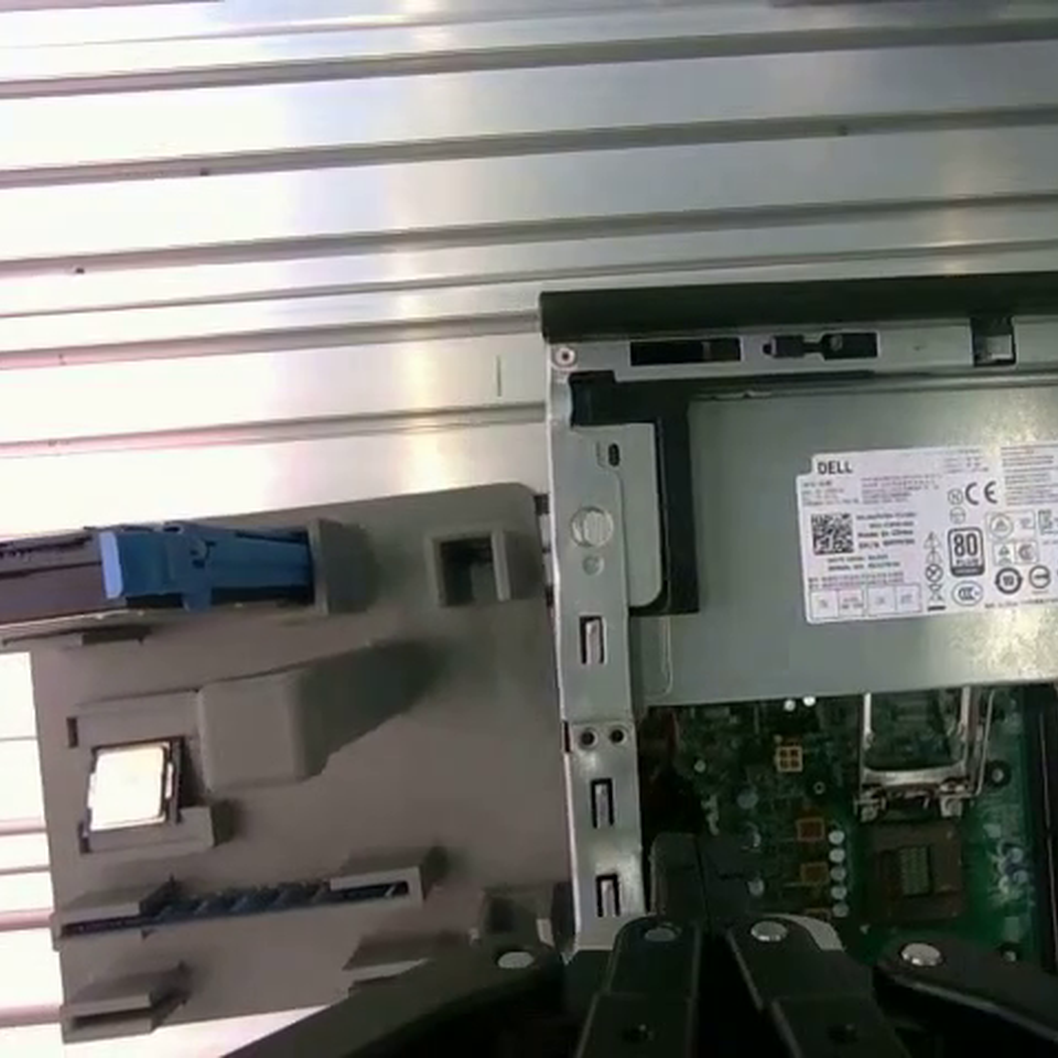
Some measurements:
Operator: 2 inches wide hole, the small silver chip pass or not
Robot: yes
